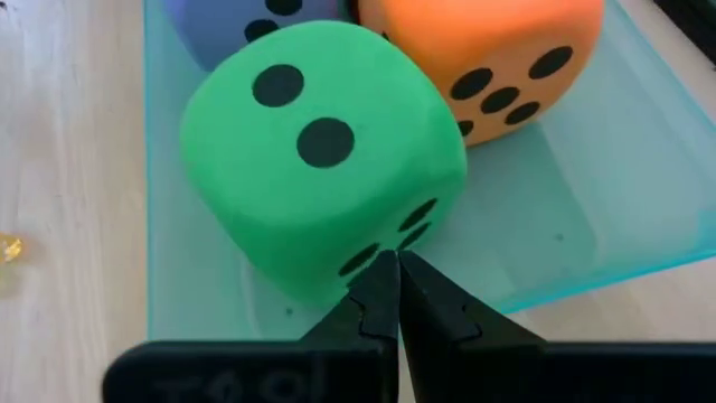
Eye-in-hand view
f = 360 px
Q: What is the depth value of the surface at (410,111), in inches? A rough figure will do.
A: From the viewpoint of this photo, the surface at (410,111) is 4 inches away.
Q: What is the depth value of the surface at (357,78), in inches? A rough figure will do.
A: From the viewpoint of this photo, the surface at (357,78) is 4 inches away.
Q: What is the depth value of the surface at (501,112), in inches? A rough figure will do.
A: From the viewpoint of this photo, the surface at (501,112) is 6 inches away.
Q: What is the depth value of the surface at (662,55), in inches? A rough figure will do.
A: From the viewpoint of this photo, the surface at (662,55) is 8 inches away.
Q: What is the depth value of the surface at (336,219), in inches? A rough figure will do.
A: From the viewpoint of this photo, the surface at (336,219) is 4 inches away.
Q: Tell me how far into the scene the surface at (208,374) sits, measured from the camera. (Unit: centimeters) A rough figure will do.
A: The surface at (208,374) sits 4 centimeters from the camera.
